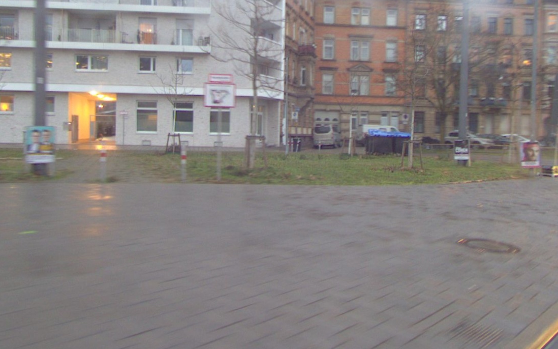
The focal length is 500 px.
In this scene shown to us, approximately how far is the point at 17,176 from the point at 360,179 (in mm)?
8966

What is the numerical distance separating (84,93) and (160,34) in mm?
7984

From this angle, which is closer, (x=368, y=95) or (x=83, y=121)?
(x=83, y=121)

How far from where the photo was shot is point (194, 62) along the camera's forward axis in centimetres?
3688

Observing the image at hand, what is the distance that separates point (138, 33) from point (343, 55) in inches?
1003

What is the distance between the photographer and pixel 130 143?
36961 mm

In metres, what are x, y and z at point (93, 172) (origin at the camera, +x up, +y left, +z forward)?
(0.04, 5.10, 13.51)

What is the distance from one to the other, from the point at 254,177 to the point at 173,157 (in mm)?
8999

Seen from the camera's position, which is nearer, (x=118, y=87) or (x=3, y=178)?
(x=3, y=178)

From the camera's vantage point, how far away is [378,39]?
5496cm

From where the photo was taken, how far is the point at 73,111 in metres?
37.6

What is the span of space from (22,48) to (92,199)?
31250mm

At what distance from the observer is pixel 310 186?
11.9m

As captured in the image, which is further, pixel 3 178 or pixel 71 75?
pixel 71 75

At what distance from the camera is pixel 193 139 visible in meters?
37.8

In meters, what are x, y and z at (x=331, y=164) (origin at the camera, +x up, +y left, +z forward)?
(0.39, -2.04, 20.30)

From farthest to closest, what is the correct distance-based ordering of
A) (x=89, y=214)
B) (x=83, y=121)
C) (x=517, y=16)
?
(x=517, y=16) > (x=83, y=121) > (x=89, y=214)

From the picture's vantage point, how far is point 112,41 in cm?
3506

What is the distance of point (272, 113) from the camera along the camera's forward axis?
4181 centimetres

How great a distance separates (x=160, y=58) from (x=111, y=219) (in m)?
31.1

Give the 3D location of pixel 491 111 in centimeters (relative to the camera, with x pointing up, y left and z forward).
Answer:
(686, -2358, 5844)

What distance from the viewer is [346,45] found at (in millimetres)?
54371

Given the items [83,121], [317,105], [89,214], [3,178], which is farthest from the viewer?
[317,105]
